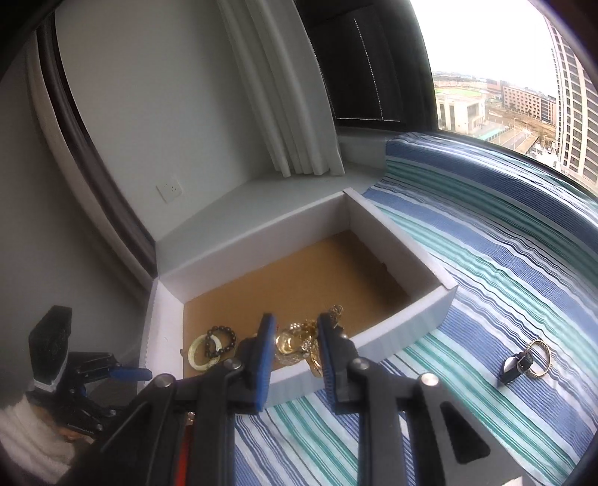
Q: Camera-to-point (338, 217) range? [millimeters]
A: 494mm
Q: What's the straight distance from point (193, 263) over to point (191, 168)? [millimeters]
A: 557mm
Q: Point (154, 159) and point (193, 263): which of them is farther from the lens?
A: point (154, 159)
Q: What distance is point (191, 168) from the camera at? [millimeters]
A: 815mm
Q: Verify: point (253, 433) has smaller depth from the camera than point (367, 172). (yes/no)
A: yes
